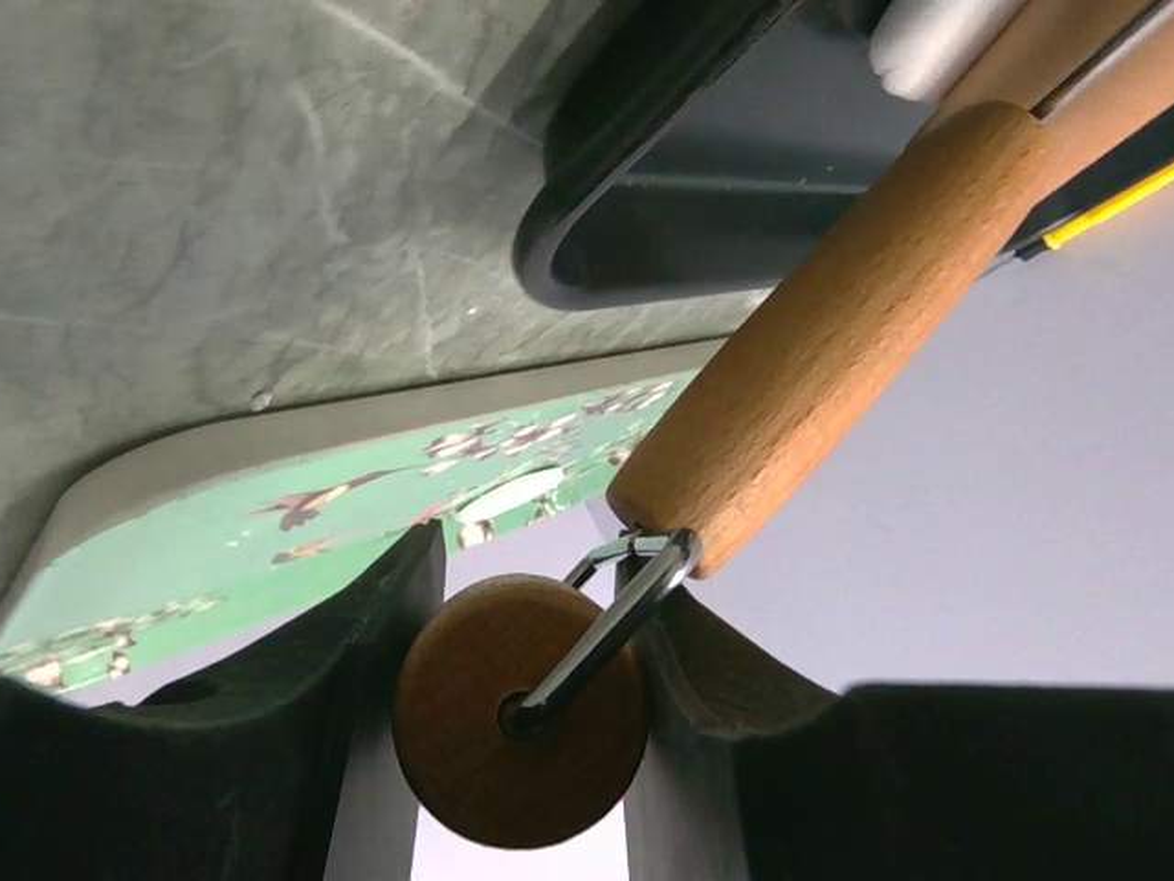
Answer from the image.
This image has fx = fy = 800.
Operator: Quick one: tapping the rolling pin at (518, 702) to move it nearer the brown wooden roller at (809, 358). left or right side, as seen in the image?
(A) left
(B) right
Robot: A
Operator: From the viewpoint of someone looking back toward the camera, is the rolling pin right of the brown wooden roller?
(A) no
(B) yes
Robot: B
